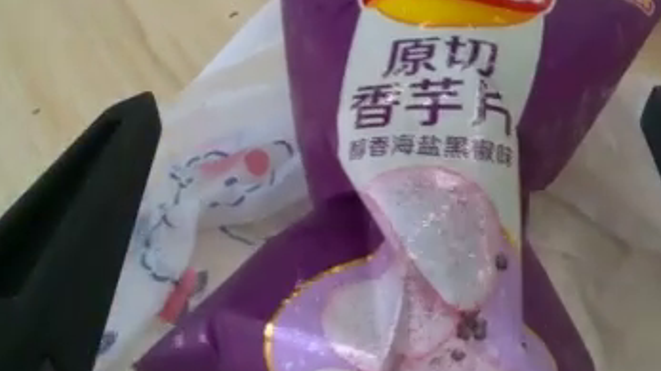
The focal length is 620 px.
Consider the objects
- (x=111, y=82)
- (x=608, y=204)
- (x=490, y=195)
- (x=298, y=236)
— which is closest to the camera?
(x=490, y=195)

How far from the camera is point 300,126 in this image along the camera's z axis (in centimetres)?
25.0

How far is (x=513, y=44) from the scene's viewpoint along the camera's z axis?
0.197 m

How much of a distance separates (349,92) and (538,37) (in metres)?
0.066

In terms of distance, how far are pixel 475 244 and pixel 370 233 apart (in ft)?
0.155

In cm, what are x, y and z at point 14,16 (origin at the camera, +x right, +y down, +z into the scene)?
(-22.5, -12.2, 44.9)

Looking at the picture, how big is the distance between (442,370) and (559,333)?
4.7 centimetres

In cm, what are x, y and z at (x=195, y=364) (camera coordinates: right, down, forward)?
(-4.3, 5.8, 20.9)

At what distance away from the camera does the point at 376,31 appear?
21.1 centimetres

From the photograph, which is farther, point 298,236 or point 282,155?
point 282,155

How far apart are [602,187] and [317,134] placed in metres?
0.144

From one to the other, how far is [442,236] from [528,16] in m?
0.088

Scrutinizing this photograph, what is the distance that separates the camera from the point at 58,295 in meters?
0.081

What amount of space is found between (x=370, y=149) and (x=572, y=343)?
9.4 cm

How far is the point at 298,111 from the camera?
0.246m

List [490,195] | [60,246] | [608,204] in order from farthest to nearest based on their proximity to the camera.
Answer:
1. [608,204]
2. [490,195]
3. [60,246]

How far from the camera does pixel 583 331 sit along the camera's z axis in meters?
0.260

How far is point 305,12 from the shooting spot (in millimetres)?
241

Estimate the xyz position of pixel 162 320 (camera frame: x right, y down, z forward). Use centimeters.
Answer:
(-7.1, 5.7, 27.7)

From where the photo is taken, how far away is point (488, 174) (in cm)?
17.8

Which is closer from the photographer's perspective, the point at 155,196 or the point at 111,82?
the point at 155,196

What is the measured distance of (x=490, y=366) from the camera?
0.571 ft

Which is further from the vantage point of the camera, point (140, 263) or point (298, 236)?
point (140, 263)
